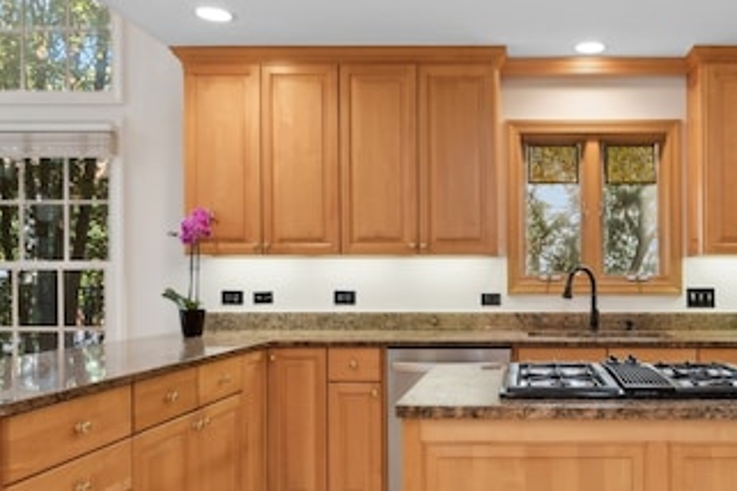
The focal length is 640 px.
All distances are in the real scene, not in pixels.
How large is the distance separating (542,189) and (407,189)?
2.98 ft

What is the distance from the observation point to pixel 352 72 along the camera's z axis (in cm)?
381

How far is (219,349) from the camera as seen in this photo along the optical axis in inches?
124

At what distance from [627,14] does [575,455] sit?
7.81ft

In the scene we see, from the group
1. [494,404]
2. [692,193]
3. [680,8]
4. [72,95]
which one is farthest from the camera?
[72,95]

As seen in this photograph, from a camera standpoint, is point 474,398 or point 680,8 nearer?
point 474,398

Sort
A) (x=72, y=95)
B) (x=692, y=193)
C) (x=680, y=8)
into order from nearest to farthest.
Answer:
(x=680, y=8) → (x=692, y=193) → (x=72, y=95)

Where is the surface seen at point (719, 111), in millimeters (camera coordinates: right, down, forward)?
(2011, -777, 3352)

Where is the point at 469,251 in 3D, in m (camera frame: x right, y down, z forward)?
(0.60, 0.03, 3.64)

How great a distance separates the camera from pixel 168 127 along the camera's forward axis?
14.6 feet

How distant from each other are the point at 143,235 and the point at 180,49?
1.19 metres

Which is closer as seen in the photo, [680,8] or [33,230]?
[680,8]

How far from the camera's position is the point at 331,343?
138 inches

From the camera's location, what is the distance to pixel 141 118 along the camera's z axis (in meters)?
4.47

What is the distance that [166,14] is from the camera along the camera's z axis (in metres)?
3.52

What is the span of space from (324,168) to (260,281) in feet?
2.80

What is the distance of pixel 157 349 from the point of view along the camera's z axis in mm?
3208

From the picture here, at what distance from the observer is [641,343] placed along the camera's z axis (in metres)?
3.05

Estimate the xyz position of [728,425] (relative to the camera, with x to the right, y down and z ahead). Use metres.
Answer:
(0.88, 0.45, 1.42)

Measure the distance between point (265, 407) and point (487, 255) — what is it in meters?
1.43

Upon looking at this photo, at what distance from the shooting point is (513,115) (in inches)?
154

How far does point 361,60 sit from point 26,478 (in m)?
2.63

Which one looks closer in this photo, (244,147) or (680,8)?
(680,8)
